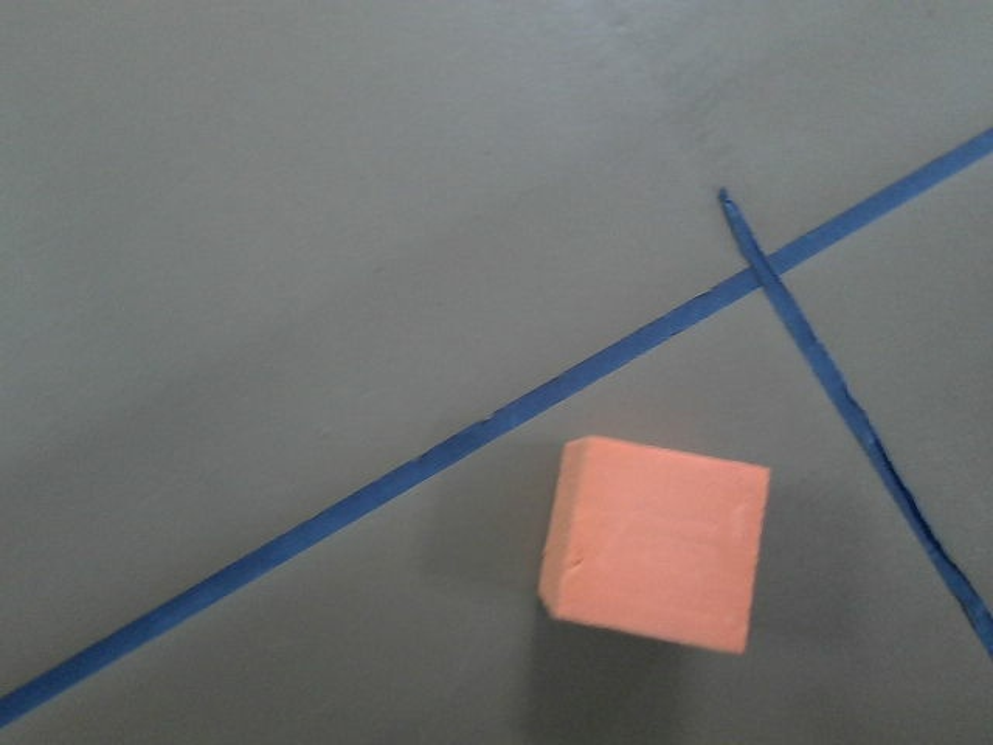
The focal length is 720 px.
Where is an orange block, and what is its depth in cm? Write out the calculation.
Location: (657, 528)
Endpoints: (638, 634), (671, 451)
Span in the image = sqrt((671 - 638)^2 + (634 - 451)^2) = 186 px
True span ≈ 5.9 cm
Depth = focal length * true span / span in the image = 720 * 5.9 / 186 = 22.8 cm
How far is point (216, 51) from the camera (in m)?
0.32
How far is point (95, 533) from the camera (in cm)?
28.6
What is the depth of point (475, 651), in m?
0.28
